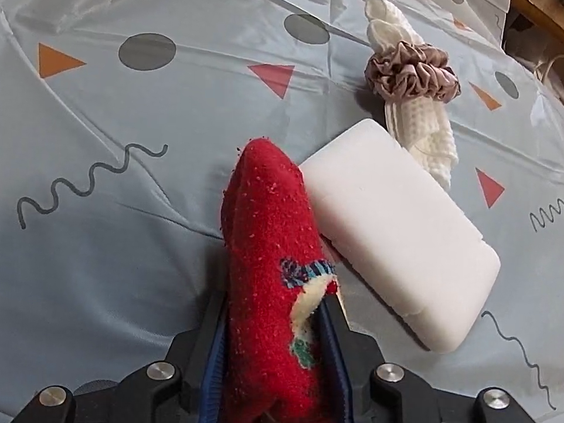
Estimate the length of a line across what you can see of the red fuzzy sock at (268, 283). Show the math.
Physical size ≈ 3.4 cm
Opposite edges: (228, 283), (337, 283)
Size in pixels = 337 − 228 = 109 px
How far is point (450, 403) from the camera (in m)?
0.070
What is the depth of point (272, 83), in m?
0.182
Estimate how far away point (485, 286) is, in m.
0.140
